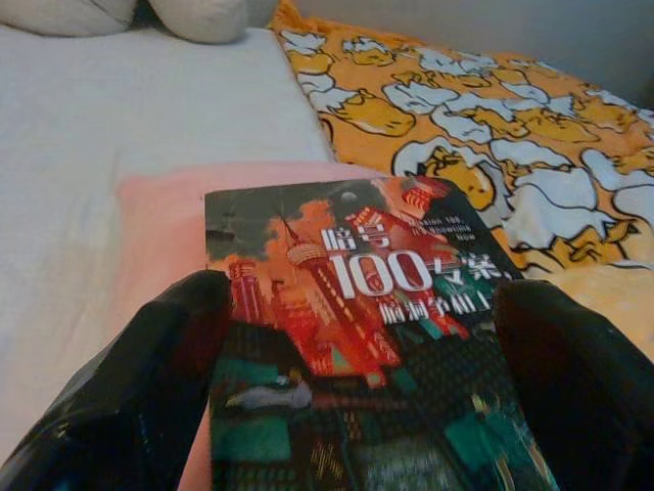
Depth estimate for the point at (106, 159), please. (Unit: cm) 48.0cm.
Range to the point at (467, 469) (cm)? 13.5cm.
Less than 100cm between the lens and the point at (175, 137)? Yes.
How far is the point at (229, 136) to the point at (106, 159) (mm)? 156mm.
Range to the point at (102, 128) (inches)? 21.0in.
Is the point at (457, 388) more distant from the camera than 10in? No.
